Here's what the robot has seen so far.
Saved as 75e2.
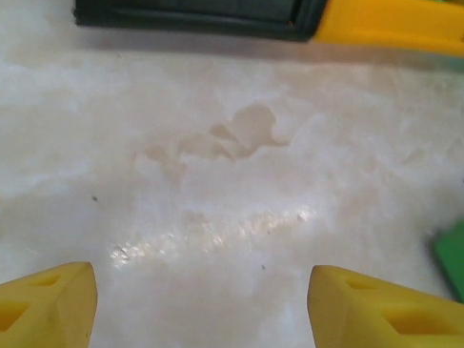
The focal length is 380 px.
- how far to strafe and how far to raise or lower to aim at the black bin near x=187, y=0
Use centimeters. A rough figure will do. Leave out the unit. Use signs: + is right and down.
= [-1, -6]
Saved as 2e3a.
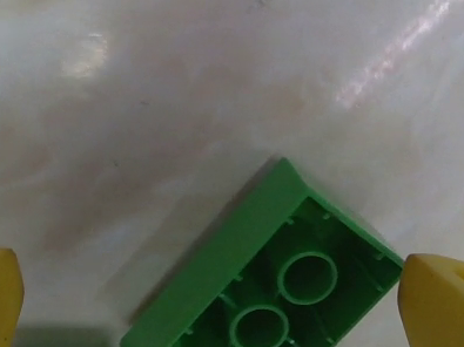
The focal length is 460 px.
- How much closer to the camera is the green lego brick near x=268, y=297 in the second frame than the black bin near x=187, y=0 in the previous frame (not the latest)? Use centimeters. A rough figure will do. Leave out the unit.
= 7
